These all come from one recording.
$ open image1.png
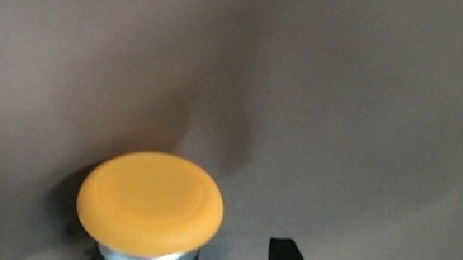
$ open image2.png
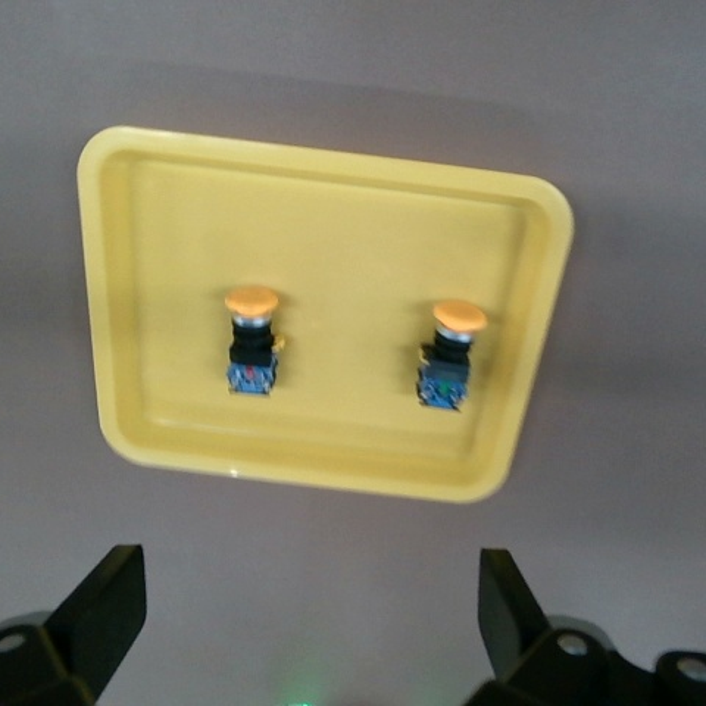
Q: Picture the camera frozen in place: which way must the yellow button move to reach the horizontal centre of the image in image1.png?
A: right
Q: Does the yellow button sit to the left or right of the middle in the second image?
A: right
